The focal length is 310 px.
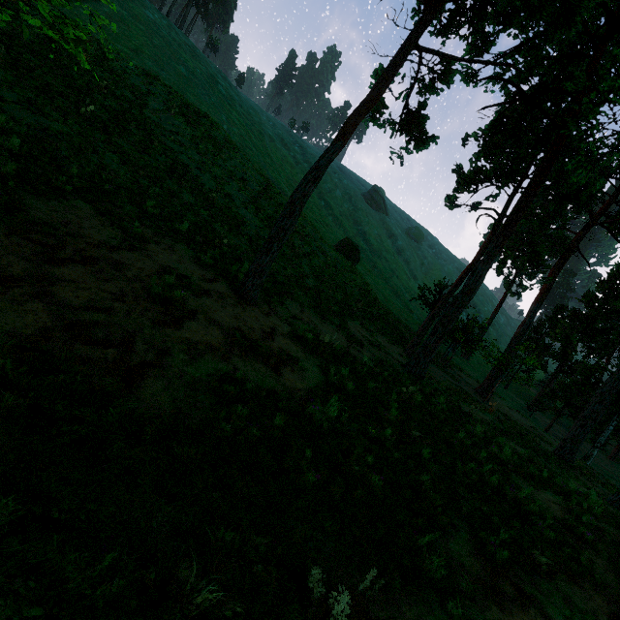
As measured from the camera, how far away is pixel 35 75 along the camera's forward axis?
45.8 ft

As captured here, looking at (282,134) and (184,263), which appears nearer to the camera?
(184,263)

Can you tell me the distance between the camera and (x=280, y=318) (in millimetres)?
11562

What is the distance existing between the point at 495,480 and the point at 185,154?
24105 millimetres

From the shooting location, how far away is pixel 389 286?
59.3m

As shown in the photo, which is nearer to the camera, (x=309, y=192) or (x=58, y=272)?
(x=58, y=272)

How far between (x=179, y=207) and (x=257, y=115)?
71592 millimetres

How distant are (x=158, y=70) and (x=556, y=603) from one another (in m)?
44.5

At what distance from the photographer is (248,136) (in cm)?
4903

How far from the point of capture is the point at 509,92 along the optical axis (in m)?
16.9

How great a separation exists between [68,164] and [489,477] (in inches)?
629

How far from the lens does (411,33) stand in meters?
10.3

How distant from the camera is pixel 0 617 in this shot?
1609 mm

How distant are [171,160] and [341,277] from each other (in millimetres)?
17654

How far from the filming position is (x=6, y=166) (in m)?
7.10

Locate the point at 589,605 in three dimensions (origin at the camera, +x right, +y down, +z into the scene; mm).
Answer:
(4265, 4516, 4730)

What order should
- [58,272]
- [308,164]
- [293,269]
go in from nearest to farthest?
1. [58,272]
2. [293,269]
3. [308,164]

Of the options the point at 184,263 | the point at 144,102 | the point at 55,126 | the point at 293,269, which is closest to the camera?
the point at 184,263

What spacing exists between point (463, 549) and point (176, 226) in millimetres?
12691

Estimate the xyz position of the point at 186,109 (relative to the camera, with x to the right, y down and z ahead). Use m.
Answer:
(-11.32, -18.34, 28.42)

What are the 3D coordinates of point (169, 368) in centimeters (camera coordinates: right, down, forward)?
(-195, 81, 429)

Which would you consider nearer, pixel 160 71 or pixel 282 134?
pixel 160 71

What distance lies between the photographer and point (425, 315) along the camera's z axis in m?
64.2
